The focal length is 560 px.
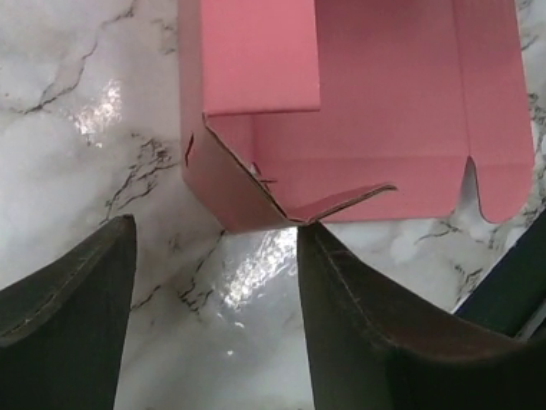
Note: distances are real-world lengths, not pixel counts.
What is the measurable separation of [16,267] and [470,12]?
0.612 feet

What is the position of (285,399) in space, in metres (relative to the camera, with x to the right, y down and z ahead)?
(0.004, 0.063, 0.189)

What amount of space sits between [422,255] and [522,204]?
0.040 m

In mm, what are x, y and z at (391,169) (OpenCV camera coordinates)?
(42, -13, 204)

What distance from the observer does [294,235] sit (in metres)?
0.195

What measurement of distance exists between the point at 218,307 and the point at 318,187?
2.11 inches

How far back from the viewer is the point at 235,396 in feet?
0.602

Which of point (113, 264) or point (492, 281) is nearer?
point (113, 264)

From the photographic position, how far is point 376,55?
206 mm

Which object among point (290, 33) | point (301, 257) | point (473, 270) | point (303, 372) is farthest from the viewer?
point (473, 270)

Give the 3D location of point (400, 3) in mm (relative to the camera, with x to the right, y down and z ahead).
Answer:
(48, -77, 211)

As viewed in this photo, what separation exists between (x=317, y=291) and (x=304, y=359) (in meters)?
0.088

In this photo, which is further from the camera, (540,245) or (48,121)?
(540,245)

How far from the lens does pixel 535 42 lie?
244 millimetres

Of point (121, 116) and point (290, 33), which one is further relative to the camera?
point (121, 116)

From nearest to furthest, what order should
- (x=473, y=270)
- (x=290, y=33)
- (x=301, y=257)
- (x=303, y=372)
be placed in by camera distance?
1. (x=290, y=33)
2. (x=301, y=257)
3. (x=303, y=372)
4. (x=473, y=270)

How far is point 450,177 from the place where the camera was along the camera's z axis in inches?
8.15

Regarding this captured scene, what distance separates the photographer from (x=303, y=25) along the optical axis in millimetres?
110

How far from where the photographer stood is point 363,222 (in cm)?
20.6

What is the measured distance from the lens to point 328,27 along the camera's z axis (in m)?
0.203

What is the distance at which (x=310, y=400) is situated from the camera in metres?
0.192

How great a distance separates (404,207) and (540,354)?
0.553 feet

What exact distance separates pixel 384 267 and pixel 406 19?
0.093 m
